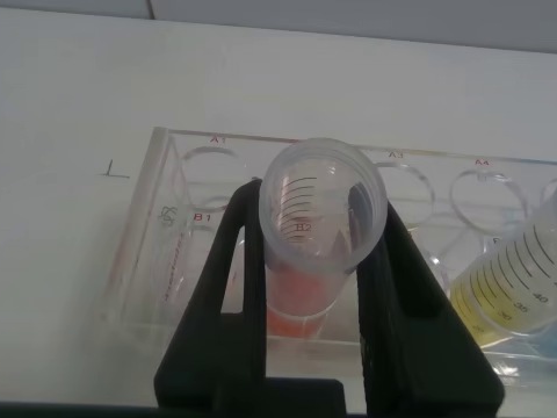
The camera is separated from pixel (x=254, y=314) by 8 centimeters.
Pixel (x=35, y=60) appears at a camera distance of 27 centimeters.
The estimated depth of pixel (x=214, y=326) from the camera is 8 centimeters.
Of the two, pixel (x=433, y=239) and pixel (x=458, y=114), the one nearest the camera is pixel (x=433, y=239).
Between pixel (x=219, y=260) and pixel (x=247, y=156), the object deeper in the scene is pixel (x=247, y=156).
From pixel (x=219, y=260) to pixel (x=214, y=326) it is 2 centimeters.
